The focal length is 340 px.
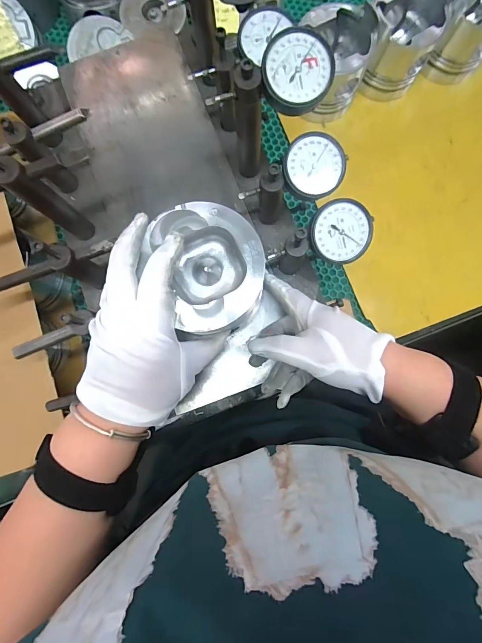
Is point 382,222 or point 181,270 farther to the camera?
point 382,222

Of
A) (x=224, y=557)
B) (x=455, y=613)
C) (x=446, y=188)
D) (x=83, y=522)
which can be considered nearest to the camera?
(x=455, y=613)

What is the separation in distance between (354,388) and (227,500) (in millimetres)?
145

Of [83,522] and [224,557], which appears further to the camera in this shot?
[83,522]

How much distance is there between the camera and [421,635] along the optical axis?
0.367ft

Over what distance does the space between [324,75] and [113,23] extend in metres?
0.35

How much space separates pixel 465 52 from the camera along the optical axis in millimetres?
503

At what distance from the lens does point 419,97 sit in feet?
1.80

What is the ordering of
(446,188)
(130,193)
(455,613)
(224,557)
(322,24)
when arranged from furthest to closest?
(446,188), (322,24), (130,193), (224,557), (455,613)

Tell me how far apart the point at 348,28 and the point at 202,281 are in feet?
1.52

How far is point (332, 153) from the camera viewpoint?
0.982 ft

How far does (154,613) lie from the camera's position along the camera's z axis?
127 millimetres

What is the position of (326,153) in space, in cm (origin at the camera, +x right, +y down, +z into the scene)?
(7.6, -14.9, 29.9)

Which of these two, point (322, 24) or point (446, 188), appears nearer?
point (322, 24)

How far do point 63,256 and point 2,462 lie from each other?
0.26 metres

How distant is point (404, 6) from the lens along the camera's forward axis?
0.47 meters

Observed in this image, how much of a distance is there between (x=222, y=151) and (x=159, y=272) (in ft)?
0.71

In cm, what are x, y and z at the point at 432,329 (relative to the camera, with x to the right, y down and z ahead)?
(28.1, 1.2, 49.3)

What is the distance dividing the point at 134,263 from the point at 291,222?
197 mm

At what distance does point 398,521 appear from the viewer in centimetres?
13.6

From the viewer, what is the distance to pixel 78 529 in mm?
237

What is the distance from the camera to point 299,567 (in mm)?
129

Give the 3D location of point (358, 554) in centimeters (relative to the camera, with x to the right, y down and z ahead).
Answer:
(4.5, 8.9, 12.9)
